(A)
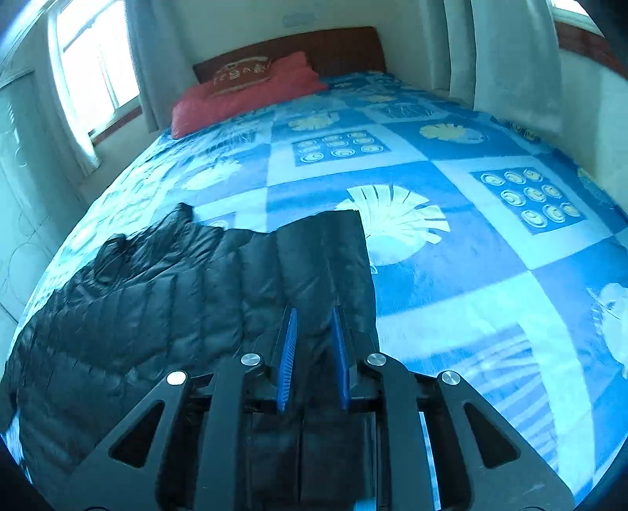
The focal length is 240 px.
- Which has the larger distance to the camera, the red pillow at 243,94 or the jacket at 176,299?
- The red pillow is deeper.
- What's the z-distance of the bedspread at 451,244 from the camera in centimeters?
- That's 20.8 centimeters.
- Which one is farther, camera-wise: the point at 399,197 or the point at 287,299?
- That would be the point at 399,197.
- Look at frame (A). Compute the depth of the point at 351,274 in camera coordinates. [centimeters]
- About 16.6 centimeters.
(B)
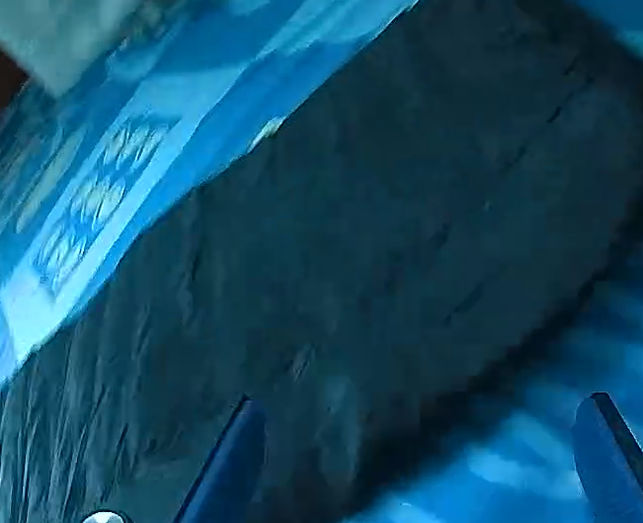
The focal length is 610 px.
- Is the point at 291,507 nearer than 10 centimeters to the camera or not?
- no
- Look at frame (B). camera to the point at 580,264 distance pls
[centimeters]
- About 11.9 centimeters.
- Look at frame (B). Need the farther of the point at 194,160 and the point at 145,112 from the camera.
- My answer is the point at 145,112.
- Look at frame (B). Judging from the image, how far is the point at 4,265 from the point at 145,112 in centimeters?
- My estimate is 24.5 centimeters.
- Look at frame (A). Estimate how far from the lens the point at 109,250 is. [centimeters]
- The camera is 27.5 centimeters from the point at 109,250.
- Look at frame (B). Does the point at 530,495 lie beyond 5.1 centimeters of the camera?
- yes
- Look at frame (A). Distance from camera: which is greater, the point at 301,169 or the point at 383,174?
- The point at 301,169 sits farther back.
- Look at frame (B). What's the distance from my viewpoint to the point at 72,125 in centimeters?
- It's about 72.6 centimeters away.
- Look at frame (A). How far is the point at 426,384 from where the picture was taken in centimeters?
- I'd say 6.7 centimeters.
